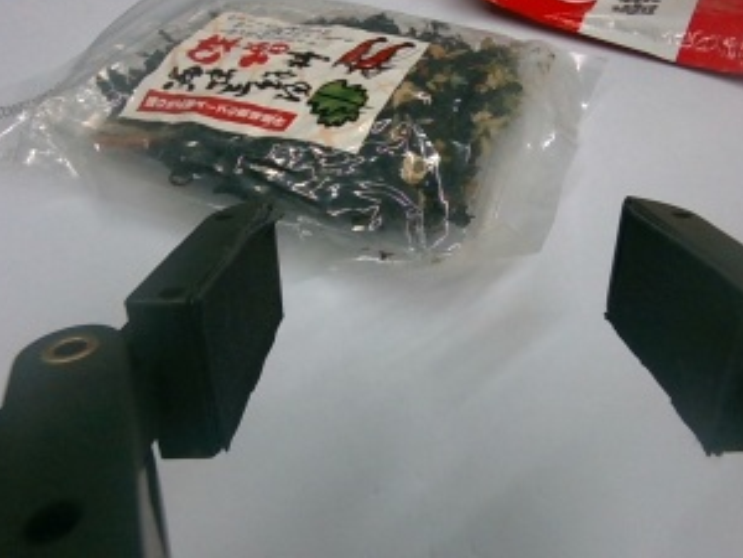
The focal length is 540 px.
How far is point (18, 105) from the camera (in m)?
0.270
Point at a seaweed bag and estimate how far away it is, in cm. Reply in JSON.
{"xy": [372, 117], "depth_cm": 22.4}
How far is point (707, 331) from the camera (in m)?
0.083
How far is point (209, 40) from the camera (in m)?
0.275
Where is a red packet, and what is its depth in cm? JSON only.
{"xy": [692, 13], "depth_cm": 31.7}
